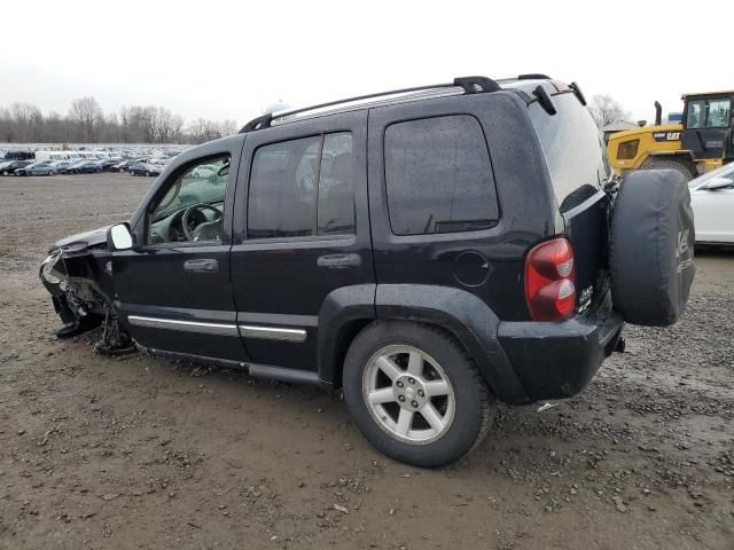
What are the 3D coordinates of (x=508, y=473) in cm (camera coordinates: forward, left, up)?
(290, -73, -103)

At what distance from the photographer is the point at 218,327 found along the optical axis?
142 inches

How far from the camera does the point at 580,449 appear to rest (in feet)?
10.1

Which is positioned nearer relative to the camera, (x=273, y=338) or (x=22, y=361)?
(x=273, y=338)

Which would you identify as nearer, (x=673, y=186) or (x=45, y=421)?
(x=673, y=186)

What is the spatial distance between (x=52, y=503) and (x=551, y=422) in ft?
9.06

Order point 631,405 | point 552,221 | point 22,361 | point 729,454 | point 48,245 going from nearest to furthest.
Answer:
point 552,221 → point 729,454 → point 631,405 → point 22,361 → point 48,245

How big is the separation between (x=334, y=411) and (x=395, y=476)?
84 cm

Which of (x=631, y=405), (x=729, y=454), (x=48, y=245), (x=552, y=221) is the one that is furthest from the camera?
(x=48, y=245)

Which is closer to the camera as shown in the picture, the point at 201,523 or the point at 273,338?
the point at 201,523

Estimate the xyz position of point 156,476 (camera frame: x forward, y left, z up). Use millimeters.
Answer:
(3029, 1136, -1086)

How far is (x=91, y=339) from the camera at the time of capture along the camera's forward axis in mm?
5289

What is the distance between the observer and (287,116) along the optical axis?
11.0 feet

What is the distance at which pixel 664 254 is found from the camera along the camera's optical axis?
2631 mm

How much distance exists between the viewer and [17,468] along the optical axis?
315 centimetres

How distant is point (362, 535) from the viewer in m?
2.52

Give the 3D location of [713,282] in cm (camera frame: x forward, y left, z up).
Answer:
(660, -408, -9)

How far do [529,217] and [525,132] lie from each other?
15.3 inches

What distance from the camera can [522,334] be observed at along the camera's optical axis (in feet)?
8.34

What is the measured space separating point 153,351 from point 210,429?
3.22 feet

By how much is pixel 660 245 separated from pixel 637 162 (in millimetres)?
13623

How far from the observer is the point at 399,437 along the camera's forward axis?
9.78 feet

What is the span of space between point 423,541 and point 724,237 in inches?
282
